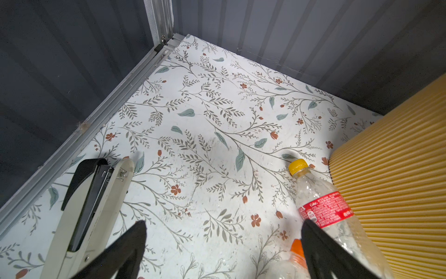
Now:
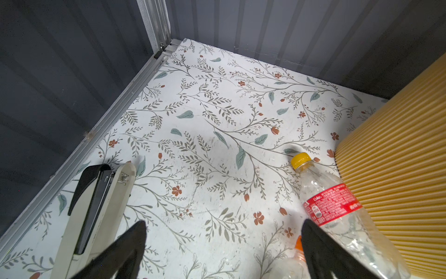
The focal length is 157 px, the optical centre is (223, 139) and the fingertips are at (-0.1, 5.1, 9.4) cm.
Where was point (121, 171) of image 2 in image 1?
[120, 166]
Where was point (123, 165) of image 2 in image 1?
[122, 161]
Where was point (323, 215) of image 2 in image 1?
[318, 220]
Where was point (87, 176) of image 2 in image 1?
[83, 170]
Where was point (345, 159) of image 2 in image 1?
[339, 168]
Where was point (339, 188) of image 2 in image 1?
[334, 195]
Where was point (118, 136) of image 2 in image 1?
[116, 129]
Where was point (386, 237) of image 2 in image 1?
[374, 243]
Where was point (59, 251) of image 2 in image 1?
[51, 247]
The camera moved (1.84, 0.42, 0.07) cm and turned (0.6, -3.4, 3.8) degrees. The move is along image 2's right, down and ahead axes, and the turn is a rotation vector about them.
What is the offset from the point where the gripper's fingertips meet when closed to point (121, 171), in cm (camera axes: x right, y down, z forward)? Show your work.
In image 1: (120, 166)
Lens distortion: small
With the camera's turn undone = (120, 166) rotated by (-0.6, 3.4, -3.8) degrees = (135, 173)
Disparity in x = 135 - 121 = 14 px
Pixels from centre = 135 - 223 = -88 px
Depth = (focal length * move right - pixels from centre * move ahead) / disparity = (157 * 1.84 - (-88) * 0.07) / 14 = (288.88 - (-6.16)) / 14 = 295.04 / 14 = 21.1 cm
Right of the camera ≈ -13.8 cm
Down from the camera ≈ 3.9 cm
Offset = (right, down, depth) - fingertips = (-13.8, 3.9, 21.1) - (-0.1, 5.1, 9.4) = (-13.7, -1.2, 11.7) cm
Would the fingertips close on that exact spot? no
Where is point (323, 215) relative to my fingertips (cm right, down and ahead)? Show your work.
In image 1: (318, 220)
Lens distortion: small
With the camera's turn undone = (318, 220) rotated by (-0.6, 3.4, -3.8) degrees = (337, 218)
Disparity in x = 337 - 323 = 14 px
Pixels from centre = 337 - 223 = 114 px
Depth = (focal length * move right - pixels from centre * move ahead) / disparity = (157 * 1.84 - 114 * 0.07) / 14 = (288.88 - 7.98) / 14 = 280.9 / 14 = 20.1 cm
Right of the camera ≈ 12.9 cm
Down from the camera ≈ 9.1 cm
Offset = (right, down, depth) - fingertips = (12.9, 9.1, 20.1) - (-0.1, 5.1, 9.4) = (13.0, 4.0, 10.7) cm
Would the fingertips close on that exact spot? no
